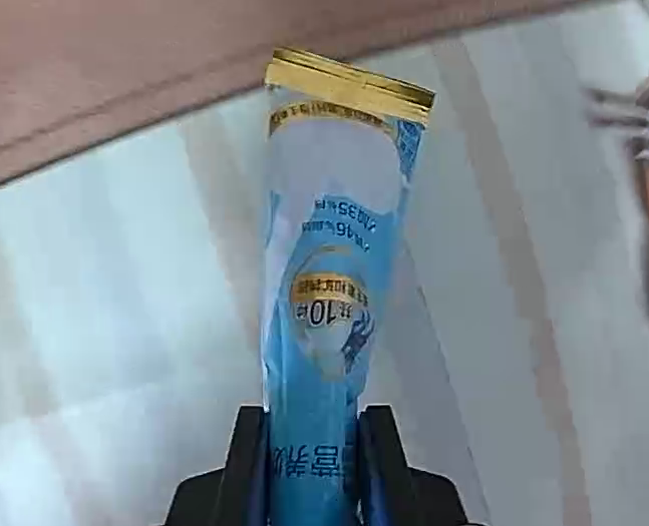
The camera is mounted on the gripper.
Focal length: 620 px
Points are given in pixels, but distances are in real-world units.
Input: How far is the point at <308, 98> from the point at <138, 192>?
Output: Around 6.8 centimetres.
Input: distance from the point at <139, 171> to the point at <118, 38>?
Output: Around 4.1 centimetres, point to point.
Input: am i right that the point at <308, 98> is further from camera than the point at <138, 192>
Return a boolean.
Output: False
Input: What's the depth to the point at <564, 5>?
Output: Roughly 17.9 centimetres.
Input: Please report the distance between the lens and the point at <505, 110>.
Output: The depth is 17.9 centimetres.
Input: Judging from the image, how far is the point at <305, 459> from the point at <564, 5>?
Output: I get 16.3 centimetres.
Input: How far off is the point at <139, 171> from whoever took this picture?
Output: 16.8 centimetres or so.
